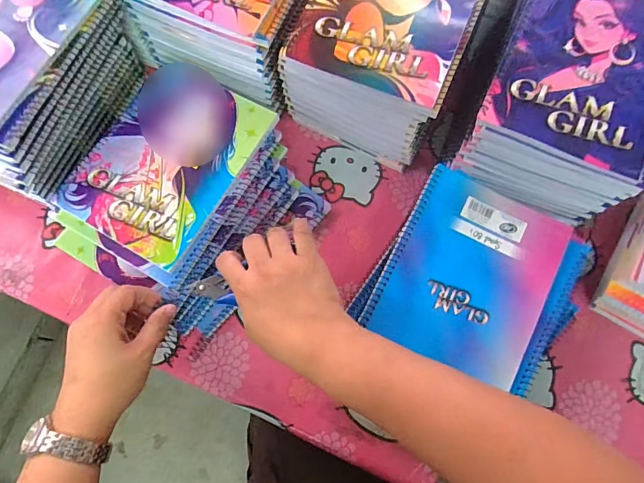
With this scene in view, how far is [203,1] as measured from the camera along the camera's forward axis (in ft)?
1.34

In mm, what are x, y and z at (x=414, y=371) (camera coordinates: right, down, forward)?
(66, 94, 280)

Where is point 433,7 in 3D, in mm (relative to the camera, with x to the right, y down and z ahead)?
(106, -219, 407)

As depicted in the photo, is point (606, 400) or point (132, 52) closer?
point (606, 400)

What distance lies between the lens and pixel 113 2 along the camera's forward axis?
0.42 m

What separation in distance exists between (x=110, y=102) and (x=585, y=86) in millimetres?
487

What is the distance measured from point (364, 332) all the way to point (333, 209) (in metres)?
0.20

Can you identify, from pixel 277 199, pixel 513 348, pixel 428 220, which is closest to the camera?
pixel 513 348

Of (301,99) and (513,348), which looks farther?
(301,99)

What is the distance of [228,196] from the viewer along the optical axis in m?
0.41

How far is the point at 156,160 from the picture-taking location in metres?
0.42

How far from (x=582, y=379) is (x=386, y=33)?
0.40m

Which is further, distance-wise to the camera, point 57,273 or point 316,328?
point 57,273

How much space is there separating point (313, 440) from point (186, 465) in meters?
0.81

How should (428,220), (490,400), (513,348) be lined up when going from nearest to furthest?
(490,400)
(513,348)
(428,220)

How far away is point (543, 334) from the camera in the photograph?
37.8cm

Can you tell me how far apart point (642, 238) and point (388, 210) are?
0.833 ft

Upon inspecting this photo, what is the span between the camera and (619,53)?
0.40 meters

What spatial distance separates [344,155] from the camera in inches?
19.52

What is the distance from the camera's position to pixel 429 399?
0.26 m

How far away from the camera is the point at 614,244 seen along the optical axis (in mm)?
467

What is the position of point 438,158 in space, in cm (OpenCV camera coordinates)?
(13.9, -9.7, 49.6)

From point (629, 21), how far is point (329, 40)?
0.925ft
